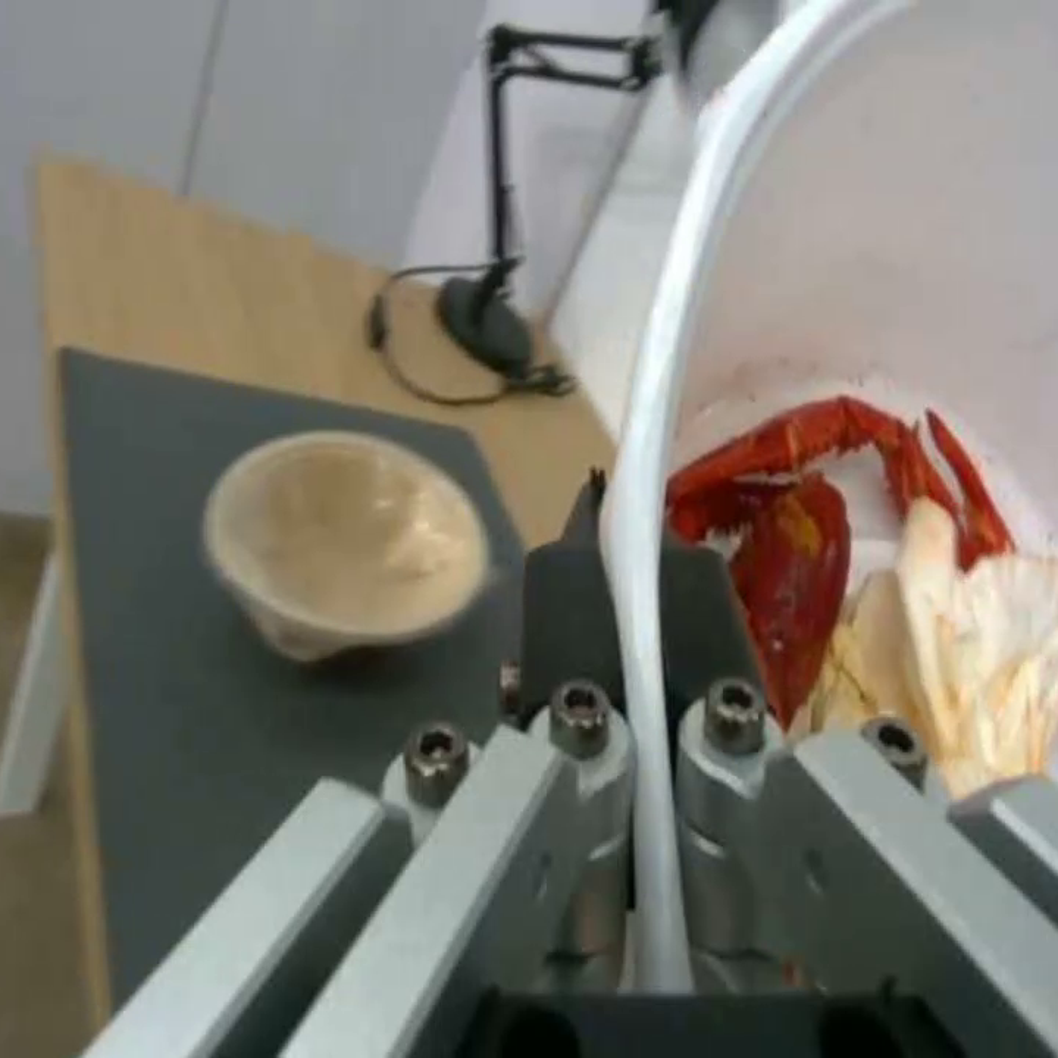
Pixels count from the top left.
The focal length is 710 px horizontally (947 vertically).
Operator: The round beige bowl at (343, 538): how wide? Round it.
Robot: roughly 15 cm
Operator: how far away is the round beige bowl at (343, 538) from the camera in this shot
Round it.
Robot: roughly 57 cm
